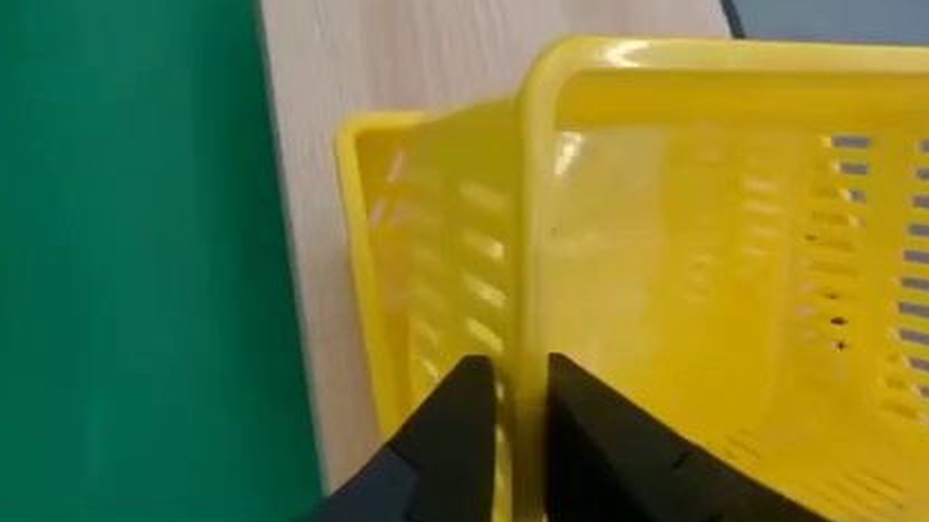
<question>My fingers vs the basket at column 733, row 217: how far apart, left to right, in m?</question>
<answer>right: 0.070 m</answer>
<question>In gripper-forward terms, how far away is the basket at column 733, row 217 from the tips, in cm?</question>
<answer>approx. 9.5 cm</answer>
